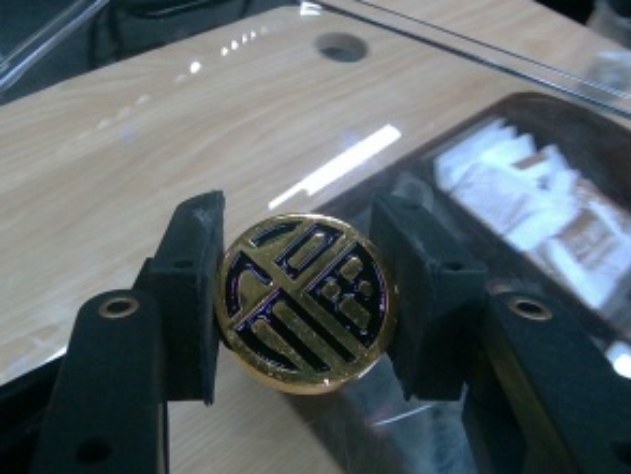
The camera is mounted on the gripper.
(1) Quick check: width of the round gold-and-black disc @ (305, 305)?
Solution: 35 millimeters
